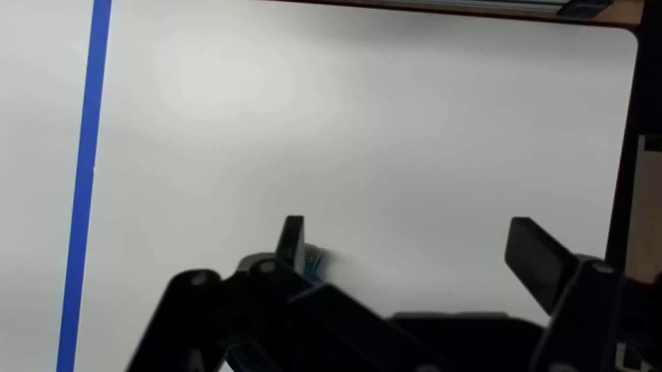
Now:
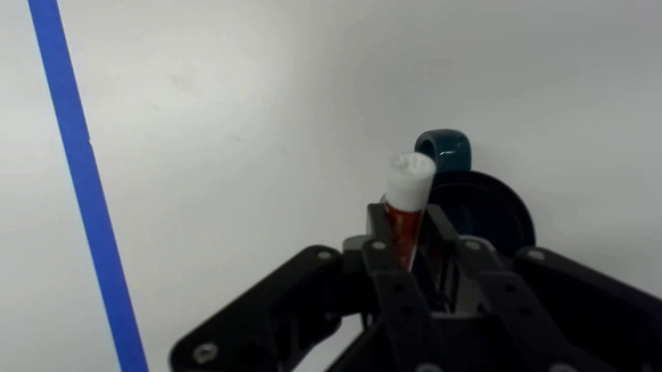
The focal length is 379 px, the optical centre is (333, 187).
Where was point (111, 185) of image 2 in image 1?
[97, 200]
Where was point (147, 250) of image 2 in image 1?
[105, 251]
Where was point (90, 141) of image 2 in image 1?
[93, 168]
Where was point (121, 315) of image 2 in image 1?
[75, 287]
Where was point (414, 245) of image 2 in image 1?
on the gripper
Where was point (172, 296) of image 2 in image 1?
[111, 288]
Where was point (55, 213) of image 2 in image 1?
[57, 205]
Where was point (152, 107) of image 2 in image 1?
[139, 158]
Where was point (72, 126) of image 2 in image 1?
[86, 153]
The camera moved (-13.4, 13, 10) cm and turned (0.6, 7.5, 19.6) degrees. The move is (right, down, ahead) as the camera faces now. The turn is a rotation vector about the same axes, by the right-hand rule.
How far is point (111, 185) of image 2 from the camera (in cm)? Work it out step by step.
Match in image 1: (97, 200)
Lens distortion: small
Without the rotation = (97, 200) rotated by (-0.6, -7.5, -19.6) degrees = (43, 300)
Shift in y = 300 - 185 = 115 px
Pixels from centre = 300 - 187 = 113 px
Depth = (focal length * move down - pixels from centre * move ahead) / shift = (379 * 13 - 113 * 10) / 115 = (4927 - 1130) / 115 = 3797 / 115 = 33.0 cm
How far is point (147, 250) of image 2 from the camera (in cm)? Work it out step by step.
Match in image 1: (105, 251)
Lens distortion: small
Without the rotation = (105, 251) rotated by (-0.6, -7.5, -19.6) degrees = (72, 349)
Shift in y = 349 - 250 = 99 px
Pixels from centre = 349 - 187 = 162 px
Depth = (focal length * move down - pixels from centre * move ahead) / shift = (379 * 13 - 162 * 10) / 99 = (4927 - 1620) / 99 = 3307 / 99 = 33.4 cm
